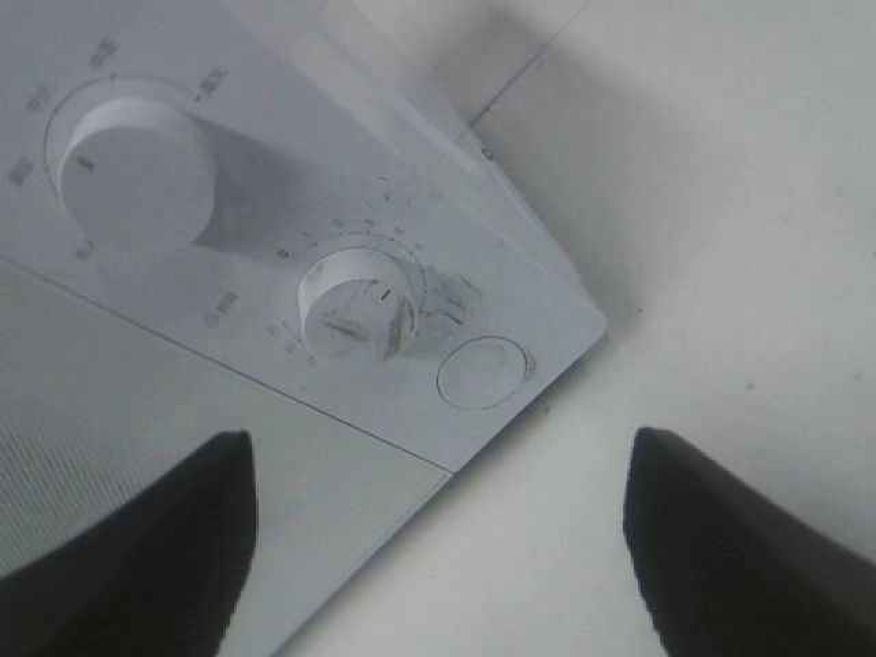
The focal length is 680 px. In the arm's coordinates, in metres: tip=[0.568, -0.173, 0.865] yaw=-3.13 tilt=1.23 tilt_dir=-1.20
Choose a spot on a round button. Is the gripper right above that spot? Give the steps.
Round button: at (482, 372)
Spot straight below the gripper: (759, 634)
Error right in the image ≈ -0.058 m
Error up in the image ≈ 0.094 m
Image right, in the arm's axes = (cos(yaw), sin(yaw)) = (cos(-3.13), sin(-3.13)) = (-1.000, -0.012)
Image up, in the arm's axes = (-sin(yaw), cos(yaw)) = (0.012, -1.000)
Move = error right × image right + error up × image up = -0.058 × (-1.000, -0.012) + 0.094 × (0.012, -1.000) = (0.059, -0.093) m
Goal = tip + move = (0.568, -0.173) + (0.059, -0.093) = (0.627, -0.266) m
Length of the move = √(0.059² + (-0.093)²) = 0.110 m
Lined up (within 0.02 m)? 0.110 ≥ 0.02, so no
